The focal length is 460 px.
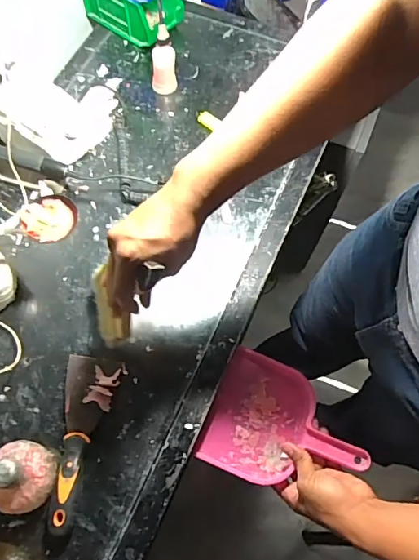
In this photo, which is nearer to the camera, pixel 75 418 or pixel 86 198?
pixel 75 418

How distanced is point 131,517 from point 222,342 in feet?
0.780

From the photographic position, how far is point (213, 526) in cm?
120.6

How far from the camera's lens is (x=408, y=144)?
1.603 meters

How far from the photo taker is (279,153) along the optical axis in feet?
1.406

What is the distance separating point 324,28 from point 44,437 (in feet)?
1.770

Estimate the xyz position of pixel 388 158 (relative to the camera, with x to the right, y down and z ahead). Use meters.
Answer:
(0.617, -0.421, 1.617)

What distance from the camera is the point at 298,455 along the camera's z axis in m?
0.567

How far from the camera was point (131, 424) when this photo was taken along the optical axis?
56.6 cm

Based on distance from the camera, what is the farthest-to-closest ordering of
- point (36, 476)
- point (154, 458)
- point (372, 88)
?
1. point (154, 458)
2. point (36, 476)
3. point (372, 88)

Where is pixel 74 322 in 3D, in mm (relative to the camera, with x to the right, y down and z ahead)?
(-187, 58, 620)

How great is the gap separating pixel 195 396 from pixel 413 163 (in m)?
1.367

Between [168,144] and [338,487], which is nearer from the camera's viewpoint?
[338,487]

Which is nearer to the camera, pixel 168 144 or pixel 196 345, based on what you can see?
pixel 196 345

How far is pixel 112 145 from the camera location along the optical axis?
737 mm

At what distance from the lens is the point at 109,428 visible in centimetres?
56.0

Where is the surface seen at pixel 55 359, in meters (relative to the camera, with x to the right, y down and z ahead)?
(-0.206, 0.106, 0.598)

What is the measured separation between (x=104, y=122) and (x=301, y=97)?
467mm

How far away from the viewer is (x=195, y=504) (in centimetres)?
124.1

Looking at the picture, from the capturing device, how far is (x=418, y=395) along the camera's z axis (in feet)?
1.634

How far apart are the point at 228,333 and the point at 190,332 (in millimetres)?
55

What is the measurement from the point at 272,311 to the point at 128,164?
27.78 inches

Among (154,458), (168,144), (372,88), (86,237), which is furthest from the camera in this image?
(168,144)
